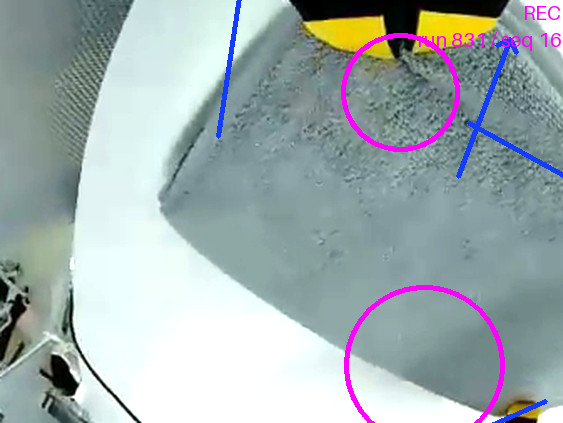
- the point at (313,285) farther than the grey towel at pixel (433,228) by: 43 millimeters
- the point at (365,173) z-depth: 132 millimeters
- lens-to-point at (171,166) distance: 191 millimeters
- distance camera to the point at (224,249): 186 millimeters
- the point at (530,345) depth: 157 millimeters
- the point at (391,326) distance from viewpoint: 179 millimeters
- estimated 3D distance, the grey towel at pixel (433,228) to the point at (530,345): 108 millimeters
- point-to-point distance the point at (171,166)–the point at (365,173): 112 millimeters
